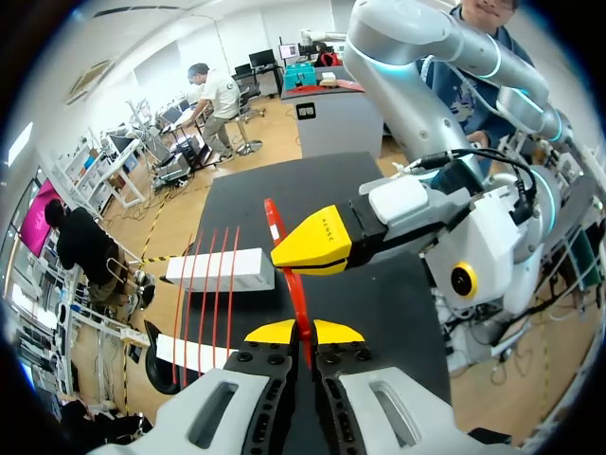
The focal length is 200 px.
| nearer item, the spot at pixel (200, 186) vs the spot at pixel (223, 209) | the spot at pixel (223, 209) |
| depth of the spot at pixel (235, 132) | 2.87 m |
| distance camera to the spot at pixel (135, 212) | 2.15 m |
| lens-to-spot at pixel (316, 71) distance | 1.97 m |
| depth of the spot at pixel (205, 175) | 2.27 m |
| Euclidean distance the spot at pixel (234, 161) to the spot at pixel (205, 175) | 0.41 m |
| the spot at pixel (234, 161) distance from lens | 2.34 m |
